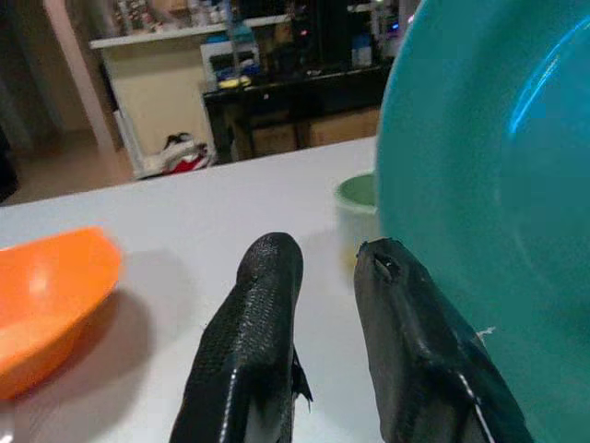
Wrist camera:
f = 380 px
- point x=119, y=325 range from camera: 328 mm
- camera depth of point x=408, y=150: 139 mm
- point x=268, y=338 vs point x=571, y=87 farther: Point x=571, y=87
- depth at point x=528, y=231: 134 mm
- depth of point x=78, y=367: 291 mm
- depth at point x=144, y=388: 267 mm
